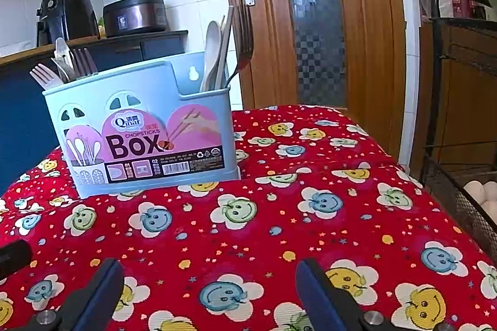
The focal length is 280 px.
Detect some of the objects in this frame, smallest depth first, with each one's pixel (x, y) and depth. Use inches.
- metal fork: [245, 43]; 8.3 in
- metal fork: [44, 76]; 9.0 in
- light blue chopsticks box: [148, 124]; 9.8 in

